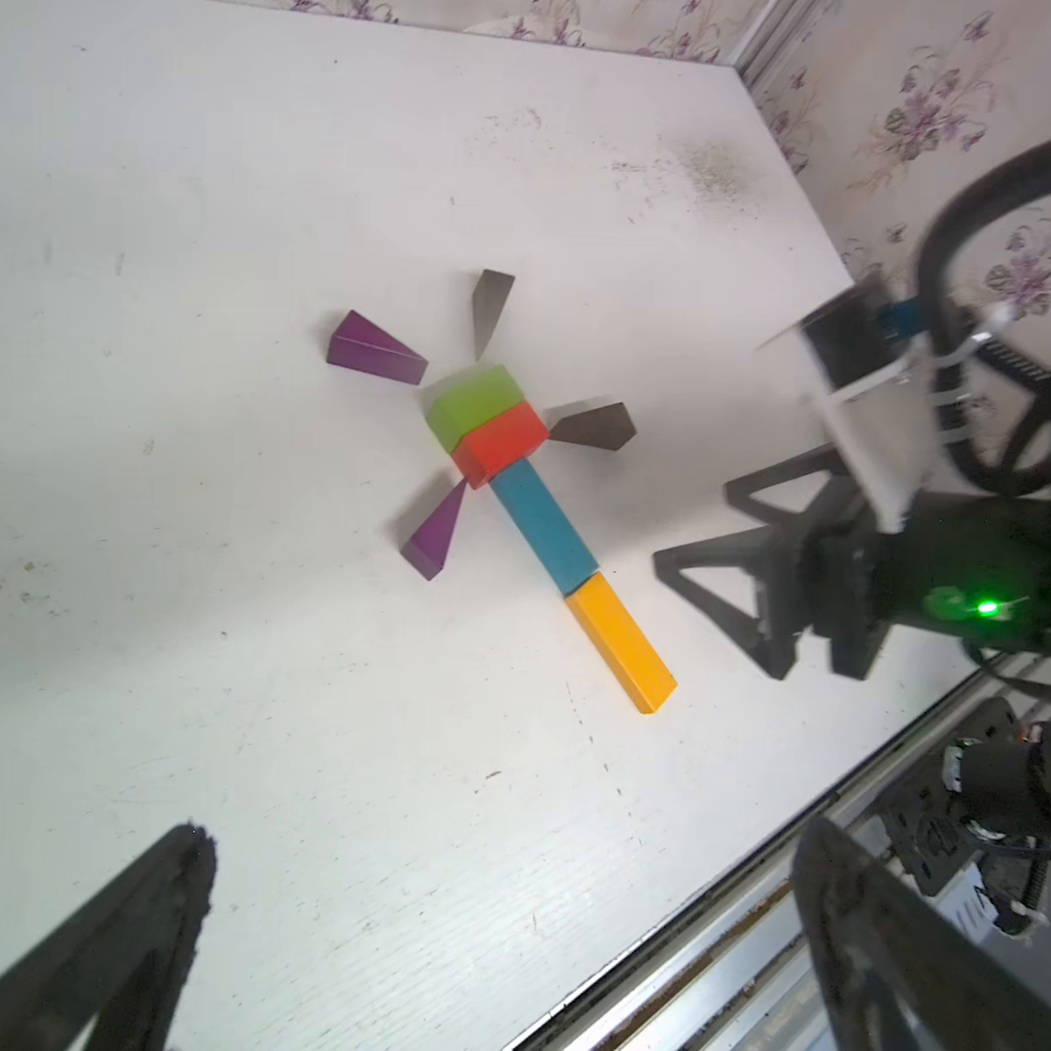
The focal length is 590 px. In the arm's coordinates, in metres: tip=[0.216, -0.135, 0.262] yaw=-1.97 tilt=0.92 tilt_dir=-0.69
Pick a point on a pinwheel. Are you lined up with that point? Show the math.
Pinwheel: at (528, 509)
Where the gripper would land if lowered straight down: (334, 803)
Offset right in the picture: about 0.109 m
Offset up in the picture: about 0.171 m
Picture right, in the arm's axes = (cos(yaw), sin(yaw)) = (cos(-1.97), sin(-1.97)) = (-0.389, -0.921)
Picture up, in the arm's axes = (-sin(yaw), cos(yaw)) = (0.921, -0.389)
Move = offset right * picture right + offset up * picture up = 0.109 * (-0.389, -0.921) + 0.171 * (0.921, -0.389) = (0.115, -0.167) m
Target = tip + move = (0.216, -0.135) + (0.115, -0.167) = (0.331, -0.302) m
Distance to move = sqrt(0.115^2 + (-0.167)^2) = 0.203 m
Lined up (within 0.02 m)? 0.203 >= 0.02, so no
